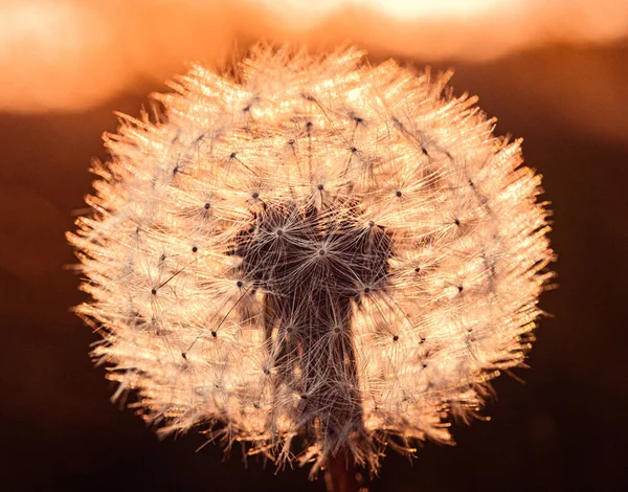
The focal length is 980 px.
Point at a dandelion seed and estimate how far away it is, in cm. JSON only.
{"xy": [311, 256], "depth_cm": 8.8}
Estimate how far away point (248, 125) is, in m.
0.092
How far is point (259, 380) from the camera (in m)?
0.091
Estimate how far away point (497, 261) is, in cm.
9.2
